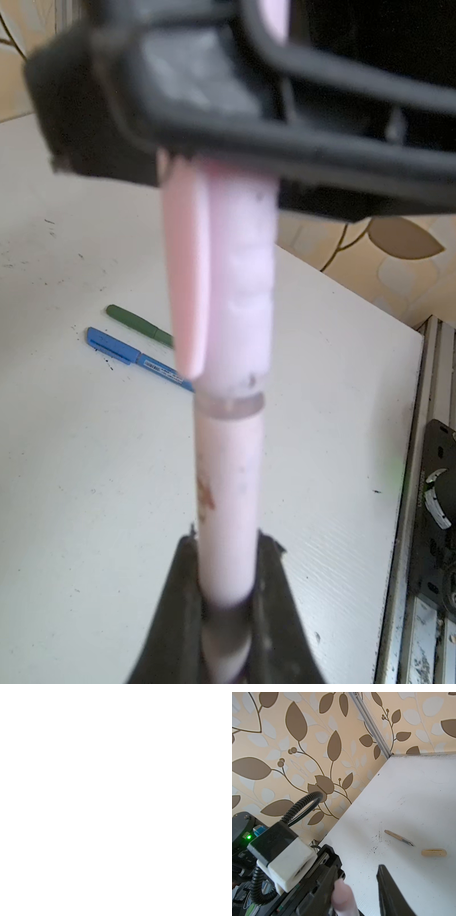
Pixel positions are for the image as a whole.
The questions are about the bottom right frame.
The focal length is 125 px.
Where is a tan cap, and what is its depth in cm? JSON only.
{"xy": [434, 853], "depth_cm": 33.7}
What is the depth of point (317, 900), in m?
0.06
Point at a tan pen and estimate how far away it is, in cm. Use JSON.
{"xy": [399, 837], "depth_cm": 42.7}
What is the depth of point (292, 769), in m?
0.65
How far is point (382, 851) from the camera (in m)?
0.45
